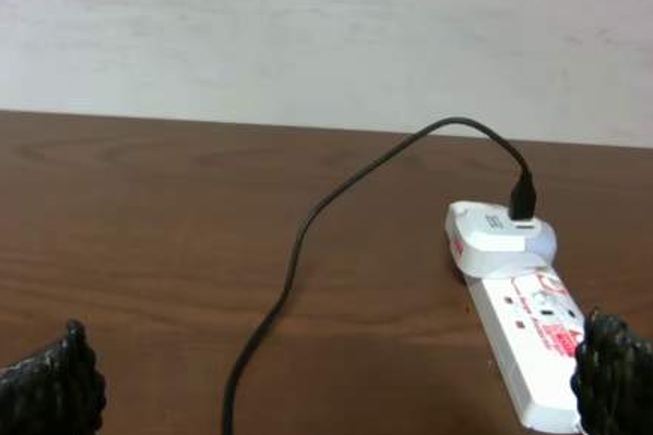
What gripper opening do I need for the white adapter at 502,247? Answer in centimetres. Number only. 6.0
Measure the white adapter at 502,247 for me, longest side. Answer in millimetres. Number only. 150
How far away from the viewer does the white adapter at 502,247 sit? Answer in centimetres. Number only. 33.0
